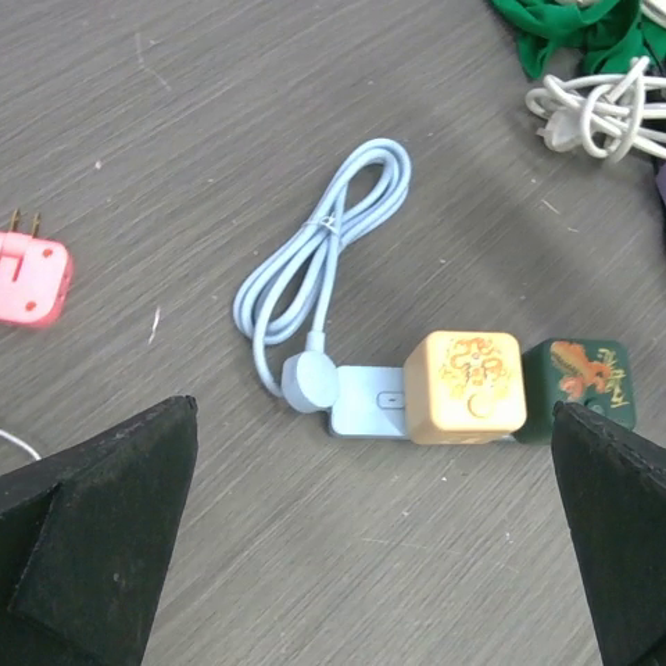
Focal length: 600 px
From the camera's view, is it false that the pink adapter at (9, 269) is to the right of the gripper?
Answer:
Yes.
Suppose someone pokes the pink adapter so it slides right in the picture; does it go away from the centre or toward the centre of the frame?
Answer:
Toward the centre.
